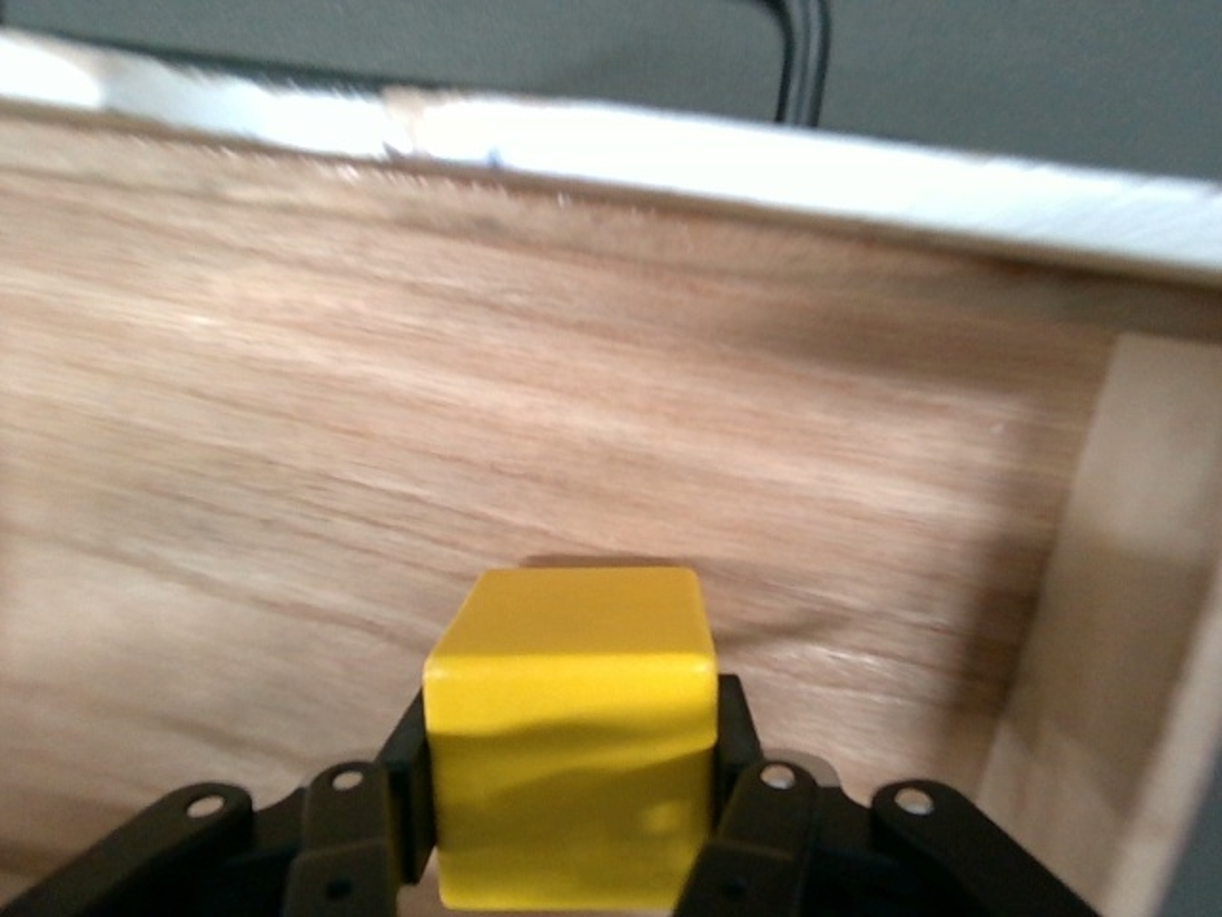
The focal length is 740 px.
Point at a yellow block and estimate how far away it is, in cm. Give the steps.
Location: (569, 679)
Edges: (428, 738), (715, 738)
Span in pixels = 715 − 428 = 287 px
Physical span ≈ 4.8 cm
Distance = focal length × physical span / span in pixels = 740 × 4.8 / 287 = 12.4 cm
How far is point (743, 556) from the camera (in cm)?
17.4
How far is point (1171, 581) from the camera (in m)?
0.130
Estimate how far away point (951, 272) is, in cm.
11.8
